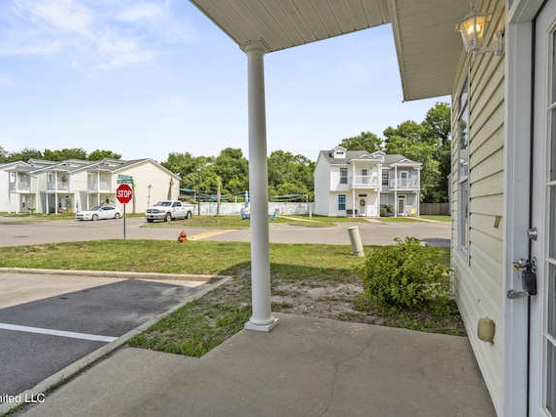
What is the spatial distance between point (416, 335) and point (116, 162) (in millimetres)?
41677

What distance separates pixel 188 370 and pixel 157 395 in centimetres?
37

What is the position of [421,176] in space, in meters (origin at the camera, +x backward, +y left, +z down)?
(-36.38, -15.82, -3.56)

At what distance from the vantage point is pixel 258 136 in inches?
138

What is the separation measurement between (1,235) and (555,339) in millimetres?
19196

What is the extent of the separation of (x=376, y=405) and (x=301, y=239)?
1143cm

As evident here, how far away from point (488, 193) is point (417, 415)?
162cm

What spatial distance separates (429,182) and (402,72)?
3481cm

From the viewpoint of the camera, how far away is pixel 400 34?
11.5ft

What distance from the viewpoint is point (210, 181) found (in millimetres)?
48497

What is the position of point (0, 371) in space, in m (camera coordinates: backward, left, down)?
(-2.83, 2.44, 1.44)

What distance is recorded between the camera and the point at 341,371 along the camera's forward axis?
2.66 metres

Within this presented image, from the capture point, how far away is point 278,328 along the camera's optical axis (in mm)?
3632

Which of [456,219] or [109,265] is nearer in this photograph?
[456,219]

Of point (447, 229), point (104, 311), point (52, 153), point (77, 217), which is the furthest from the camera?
point (52, 153)

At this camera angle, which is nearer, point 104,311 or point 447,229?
point 104,311

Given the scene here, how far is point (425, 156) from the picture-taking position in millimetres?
36803

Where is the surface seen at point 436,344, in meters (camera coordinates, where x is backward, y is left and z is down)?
(-3.19, -1.53, 1.31)

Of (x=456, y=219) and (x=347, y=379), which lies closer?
(x=347, y=379)

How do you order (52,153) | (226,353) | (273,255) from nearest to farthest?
(226,353)
(273,255)
(52,153)

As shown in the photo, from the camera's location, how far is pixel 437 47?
383 cm

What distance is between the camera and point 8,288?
5.80m

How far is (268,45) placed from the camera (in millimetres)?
3579
